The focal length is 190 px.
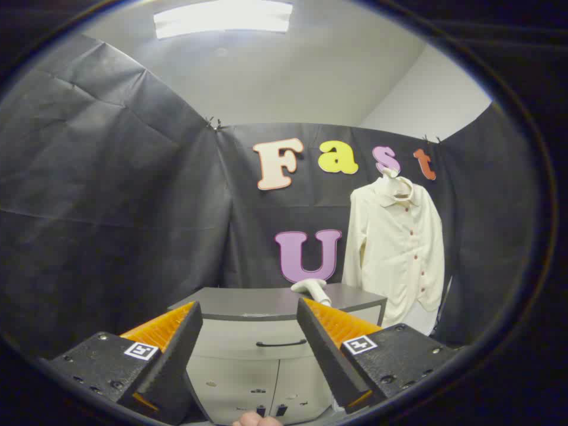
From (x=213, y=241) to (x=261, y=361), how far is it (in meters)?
0.52

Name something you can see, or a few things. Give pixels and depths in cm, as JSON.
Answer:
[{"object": "cream long-sleeved shirt", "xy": [397, 248], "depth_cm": 56.7}, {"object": "dark handle", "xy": [281, 343], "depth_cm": 33.7}, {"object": "white garment steamer", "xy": [311, 288], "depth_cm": 46.6}, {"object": "cabinet", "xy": [256, 361], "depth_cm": 31.9}]

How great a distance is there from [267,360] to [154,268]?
42.6 centimetres

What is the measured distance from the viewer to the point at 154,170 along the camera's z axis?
0.50 m

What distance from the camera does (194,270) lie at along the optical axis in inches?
23.11

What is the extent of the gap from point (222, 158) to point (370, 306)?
0.98m

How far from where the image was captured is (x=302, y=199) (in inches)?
37.50

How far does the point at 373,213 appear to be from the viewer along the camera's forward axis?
2.009 feet

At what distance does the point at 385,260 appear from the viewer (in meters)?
0.55

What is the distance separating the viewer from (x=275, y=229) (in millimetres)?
921

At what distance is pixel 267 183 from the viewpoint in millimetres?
959

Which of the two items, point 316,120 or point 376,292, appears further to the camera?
point 316,120

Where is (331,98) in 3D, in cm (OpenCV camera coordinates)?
(71.7, -177.2, 215.5)

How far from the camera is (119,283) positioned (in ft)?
1.03

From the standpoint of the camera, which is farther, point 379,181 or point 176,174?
point 379,181

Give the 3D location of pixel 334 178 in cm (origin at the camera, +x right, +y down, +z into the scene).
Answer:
(27.5, -20.8, 100.6)

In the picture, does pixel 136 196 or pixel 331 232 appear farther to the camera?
pixel 331 232

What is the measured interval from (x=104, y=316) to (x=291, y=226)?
33.19 inches
